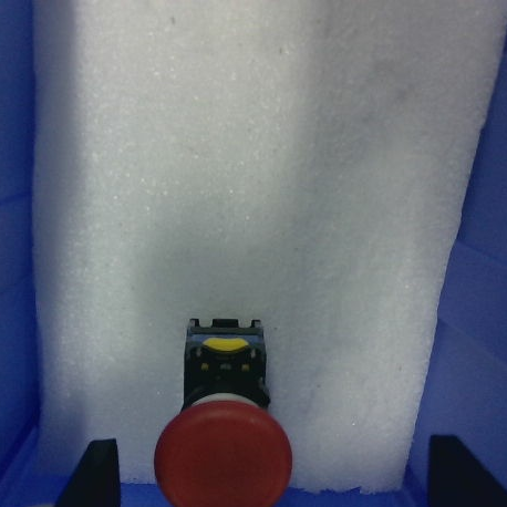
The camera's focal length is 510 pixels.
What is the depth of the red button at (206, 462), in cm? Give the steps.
True size ~ 3.7 cm
Opposite edges: (154, 462), (291, 462)
Size in pixels = 291 - 154 = 137 px
Depth = focal length * true size / size in pixels = 510 * 3.7 / 137 = 13.8 cm
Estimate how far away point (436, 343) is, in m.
0.214
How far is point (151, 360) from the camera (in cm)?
21.2
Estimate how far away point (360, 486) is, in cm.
23.3
